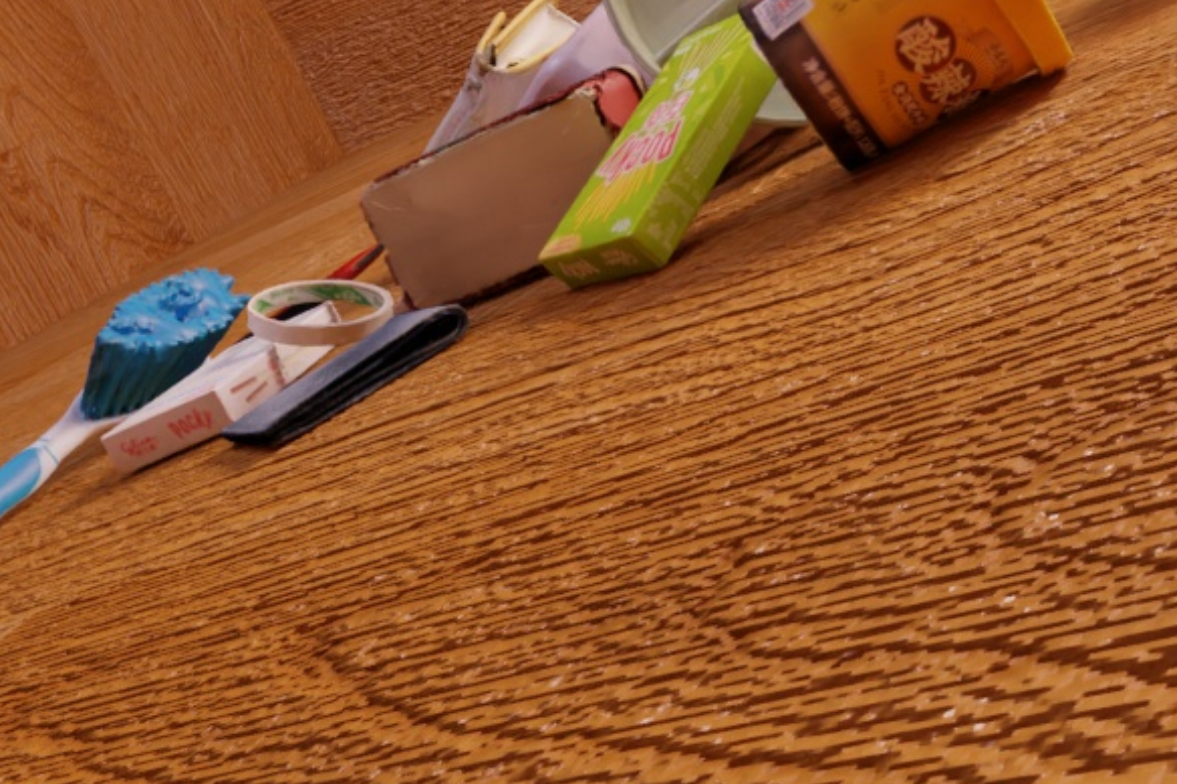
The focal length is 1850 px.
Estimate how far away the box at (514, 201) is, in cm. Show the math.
Opposite edges: (363, 218), (639, 93)
Actual size ≈ 16.5 cm
Size in pixels = √((639 − 363)² + (218 − 93)²) = 303 px
Distance from the camera = focal length × actual size / size in pixels = 1850 × 16.5 / 303 = 100.7 cm
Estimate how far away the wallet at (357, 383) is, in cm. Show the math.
Opposite edges: (234, 444), (460, 305)
Actual size ≈ 13.6 cm
Size in pixels = √((460 − 234)² + (444 − 305)²) = 265 px
Distance from the camera = focal length × actual size / size in pixels = 1850 × 13.6 / 265 = 94.9 cm
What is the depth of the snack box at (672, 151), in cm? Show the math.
Opposite edges: (744, 24), (570, 287)
Actual size ≈ 15.5 cm
Size in pixels = √((744 − 570)² + (287 − 24)²) = 315 px
Distance from the camera = focal length × actual size / size in pixels = 1850 × 15.5 / 315 = 91.0 cm
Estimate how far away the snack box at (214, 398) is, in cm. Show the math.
Opposite edges: (121, 474), (300, 347)
Actual size ≈ 13.0 cm
Size in pixels = √((300 − 121)² + (474 − 347)²) = 219 px
Distance from the camera = focal length × actual size / size in pixels = 1850 × 13.0 / 219 = 109.8 cm
